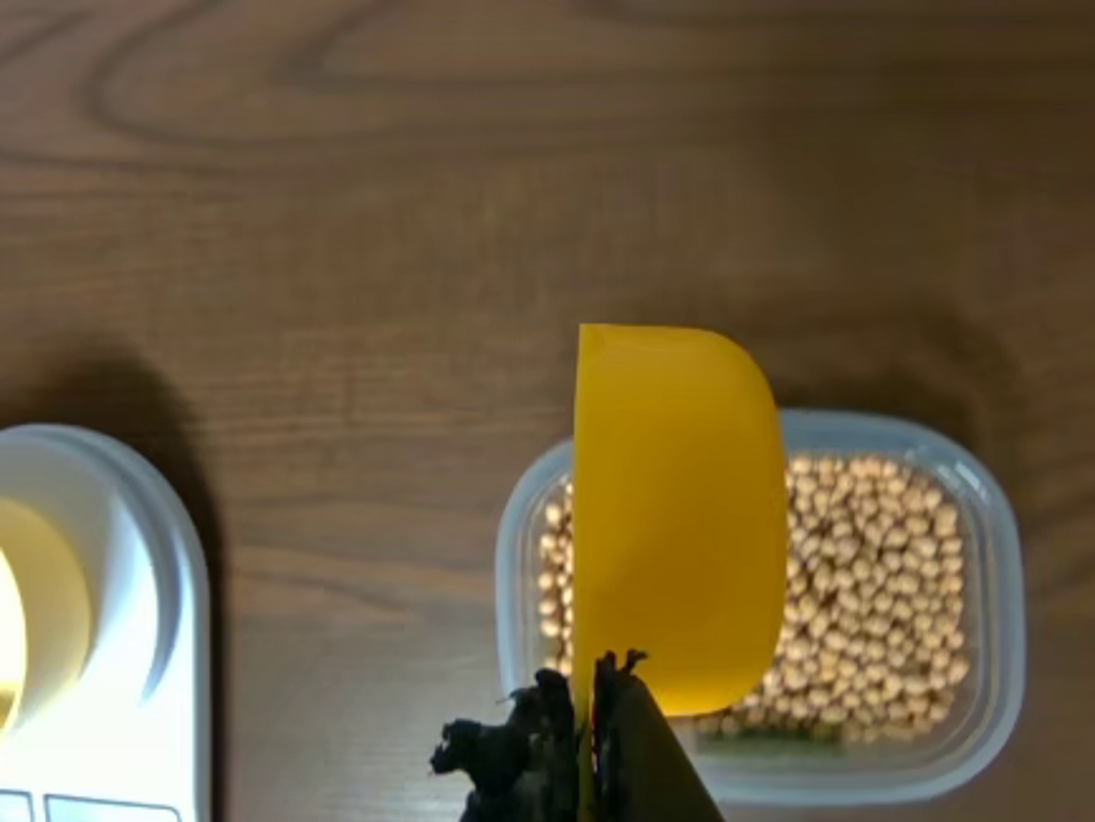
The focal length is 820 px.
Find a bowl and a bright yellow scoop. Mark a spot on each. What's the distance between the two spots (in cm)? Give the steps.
Bowl: at (759, 770), depth: about 26.0 cm
Bright yellow scoop: at (676, 441), depth: about 11.4 cm
Offset in the image plane: about 11.3 cm
Depth offset = 26.0 - 11.4 = 14.6 cm
Distance = sqrt(offset in the image plane^2 + depth offset^2) = sqrt(11.3^2 + 14.6^2) = 18.5 cm
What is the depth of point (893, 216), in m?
0.317
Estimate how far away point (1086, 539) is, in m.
0.303
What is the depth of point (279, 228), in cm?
36.3
